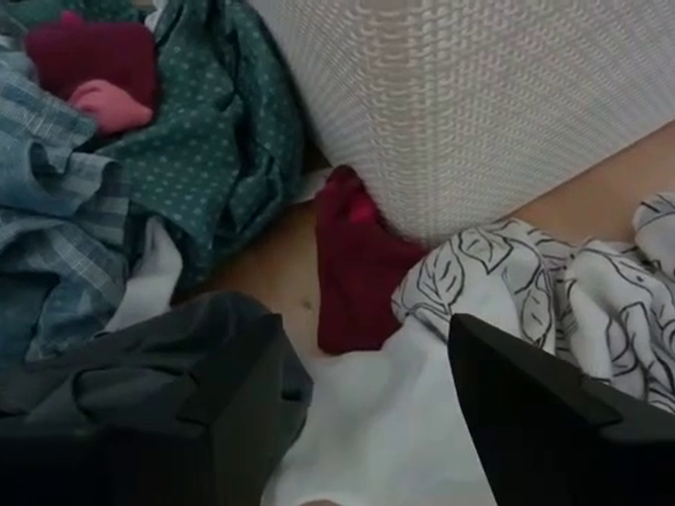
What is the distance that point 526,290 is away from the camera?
223mm

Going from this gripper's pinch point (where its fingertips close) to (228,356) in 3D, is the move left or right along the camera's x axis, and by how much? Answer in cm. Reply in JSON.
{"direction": "left", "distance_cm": 2.7}

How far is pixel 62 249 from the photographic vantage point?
0.210m

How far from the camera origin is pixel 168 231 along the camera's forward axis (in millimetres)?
248

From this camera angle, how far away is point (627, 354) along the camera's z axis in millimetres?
191

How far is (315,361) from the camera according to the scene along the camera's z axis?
25.6 cm

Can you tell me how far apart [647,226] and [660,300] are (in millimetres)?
51

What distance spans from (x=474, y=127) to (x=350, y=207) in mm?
89

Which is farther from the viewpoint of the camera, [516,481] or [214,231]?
[214,231]

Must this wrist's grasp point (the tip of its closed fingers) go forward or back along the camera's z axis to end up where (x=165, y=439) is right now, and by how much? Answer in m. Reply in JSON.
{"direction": "back", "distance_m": 0.063}

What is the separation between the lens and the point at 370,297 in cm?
25.2

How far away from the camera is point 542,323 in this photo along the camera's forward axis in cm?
20.7

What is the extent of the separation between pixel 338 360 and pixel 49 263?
0.153 meters

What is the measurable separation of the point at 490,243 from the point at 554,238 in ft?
0.176

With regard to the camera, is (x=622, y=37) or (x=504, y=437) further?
(x=622, y=37)

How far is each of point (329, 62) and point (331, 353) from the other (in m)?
0.153

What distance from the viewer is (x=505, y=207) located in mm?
268

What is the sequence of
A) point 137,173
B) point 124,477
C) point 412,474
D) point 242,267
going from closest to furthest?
point 124,477 → point 412,474 → point 137,173 → point 242,267

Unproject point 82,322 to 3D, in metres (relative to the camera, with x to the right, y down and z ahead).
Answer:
(-0.130, 0.035, 0.226)

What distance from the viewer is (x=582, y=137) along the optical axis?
24.8cm

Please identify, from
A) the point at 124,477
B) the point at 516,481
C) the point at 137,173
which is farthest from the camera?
the point at 137,173

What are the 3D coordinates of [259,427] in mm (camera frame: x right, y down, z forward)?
(-14, 32, 83)

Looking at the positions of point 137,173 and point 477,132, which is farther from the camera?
point 137,173

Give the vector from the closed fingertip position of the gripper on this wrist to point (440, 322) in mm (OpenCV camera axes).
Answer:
(37, 11, 91)

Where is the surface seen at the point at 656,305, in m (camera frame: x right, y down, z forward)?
(0.133, 0.022, 0.192)

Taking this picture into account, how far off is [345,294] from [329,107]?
4.01 inches

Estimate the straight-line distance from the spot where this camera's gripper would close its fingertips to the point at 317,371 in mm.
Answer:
147
